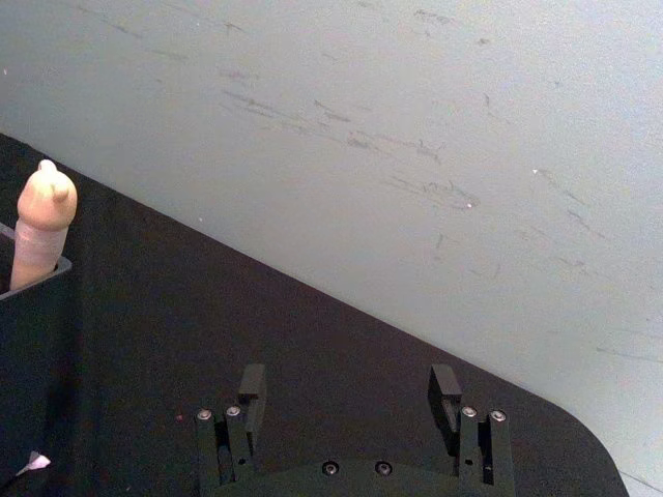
### Camera-to-pixel <226, 98> range, in cm?
The camera is 41.7 centimetres from pixel <226, 98>.

### Camera-to-pixel <524, 172> range, in cm?
The camera is 37.0 centimetres from pixel <524, 172>.

### Camera-to-pixel <450, 53> range, in cm?
The camera is 35.0 centimetres from pixel <450, 53>.

### Camera-to-pixel <154, 110> range, in cm?
The camera is 44.2 centimetres from pixel <154, 110>.

### Camera-to-pixel <290, 418> range, in cm?
The camera is 30.5 centimetres from pixel <290, 418>.

### Camera-to-pixel <130, 17> range, in cm?
The camera is 41.2 centimetres from pixel <130, 17>.

### does pixel <80, 251> sit further than 16 centimetres away from the lens
yes

